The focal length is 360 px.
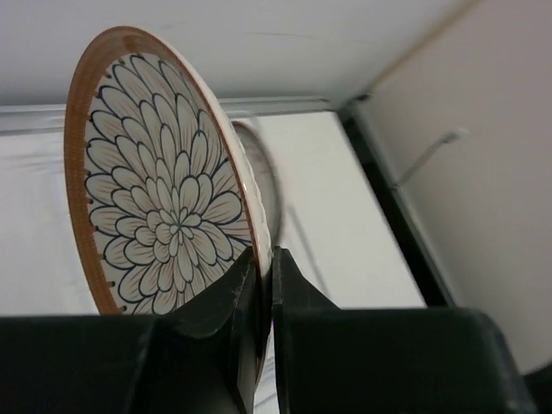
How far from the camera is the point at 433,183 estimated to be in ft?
3.19

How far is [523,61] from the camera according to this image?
0.75 meters

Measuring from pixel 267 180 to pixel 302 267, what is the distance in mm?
263

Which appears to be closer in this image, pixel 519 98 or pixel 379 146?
pixel 519 98

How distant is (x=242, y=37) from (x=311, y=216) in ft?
1.17

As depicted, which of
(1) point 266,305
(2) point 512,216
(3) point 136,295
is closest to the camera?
(1) point 266,305

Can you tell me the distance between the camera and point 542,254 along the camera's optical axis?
0.80m

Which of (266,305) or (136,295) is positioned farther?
(136,295)

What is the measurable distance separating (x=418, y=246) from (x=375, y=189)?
0.702 feet

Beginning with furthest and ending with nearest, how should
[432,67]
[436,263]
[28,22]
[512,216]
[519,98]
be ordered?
[436,263]
[432,67]
[512,216]
[519,98]
[28,22]

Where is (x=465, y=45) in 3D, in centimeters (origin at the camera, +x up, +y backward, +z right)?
(38.6, -83.1, 45.3)

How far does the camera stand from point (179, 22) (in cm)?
51.6

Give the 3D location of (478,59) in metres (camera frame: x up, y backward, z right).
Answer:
(0.348, -0.818, 0.476)

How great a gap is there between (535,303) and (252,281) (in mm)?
984

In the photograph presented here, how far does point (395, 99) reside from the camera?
1.00 m

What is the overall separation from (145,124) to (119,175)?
0.04 m

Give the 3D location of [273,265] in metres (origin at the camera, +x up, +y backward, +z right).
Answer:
(-0.019, -0.116, -0.001)

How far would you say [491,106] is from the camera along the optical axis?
819 millimetres

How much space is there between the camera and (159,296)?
0.21m

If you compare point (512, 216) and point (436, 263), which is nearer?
point (512, 216)

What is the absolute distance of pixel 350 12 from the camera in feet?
2.16

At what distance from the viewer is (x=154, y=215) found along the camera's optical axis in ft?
0.67

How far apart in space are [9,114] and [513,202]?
100.1cm
